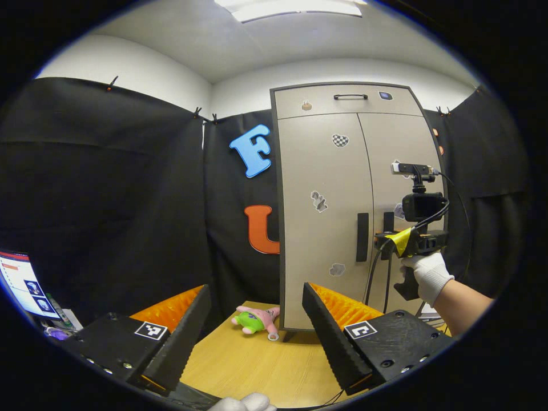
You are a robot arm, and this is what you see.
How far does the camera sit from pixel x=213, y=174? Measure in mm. About 1059 millimeters
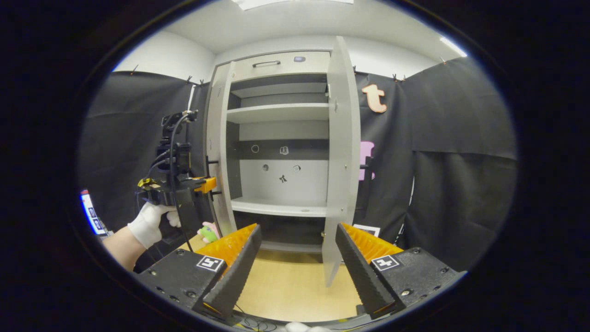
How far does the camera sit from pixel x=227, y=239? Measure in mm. About 106 millimeters
